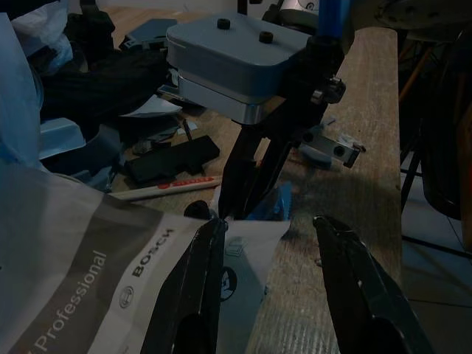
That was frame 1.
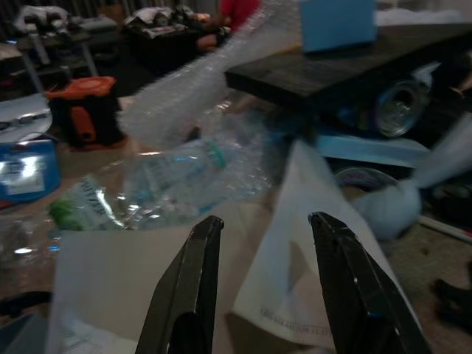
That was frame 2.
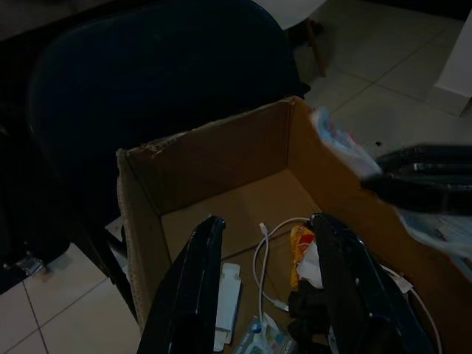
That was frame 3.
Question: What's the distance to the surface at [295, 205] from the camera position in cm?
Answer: 54.4 centimetres.

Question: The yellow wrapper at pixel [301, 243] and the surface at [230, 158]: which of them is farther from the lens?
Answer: The surface at [230, 158].

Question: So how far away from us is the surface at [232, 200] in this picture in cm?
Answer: 56.9 centimetres.

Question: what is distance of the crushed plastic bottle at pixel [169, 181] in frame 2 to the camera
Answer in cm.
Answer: 29.3 centimetres.

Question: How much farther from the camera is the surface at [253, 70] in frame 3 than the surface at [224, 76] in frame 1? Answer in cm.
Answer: 34.9 centimetres.

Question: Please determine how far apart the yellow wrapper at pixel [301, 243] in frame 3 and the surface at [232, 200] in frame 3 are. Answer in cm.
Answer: 17.0 centimetres.

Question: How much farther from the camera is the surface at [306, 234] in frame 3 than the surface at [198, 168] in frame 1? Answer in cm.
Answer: 18.9 centimetres.

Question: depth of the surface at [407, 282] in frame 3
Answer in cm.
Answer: 36.5 centimetres.

